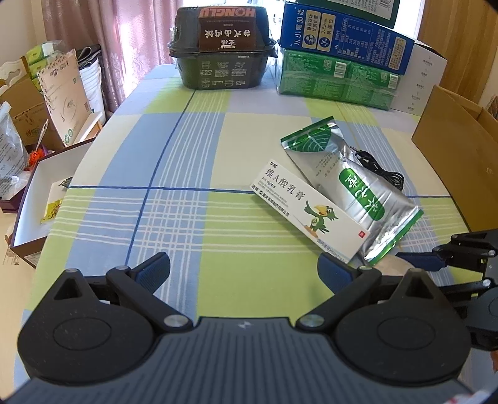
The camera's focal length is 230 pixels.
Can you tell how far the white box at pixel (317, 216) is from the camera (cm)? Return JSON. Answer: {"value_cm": 20.1}
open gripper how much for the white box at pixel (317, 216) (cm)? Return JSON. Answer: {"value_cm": 3.8}
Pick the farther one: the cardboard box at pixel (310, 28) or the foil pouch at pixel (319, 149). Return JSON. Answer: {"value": "cardboard box"}
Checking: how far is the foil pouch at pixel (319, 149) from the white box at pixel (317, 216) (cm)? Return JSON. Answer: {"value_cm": 9.9}
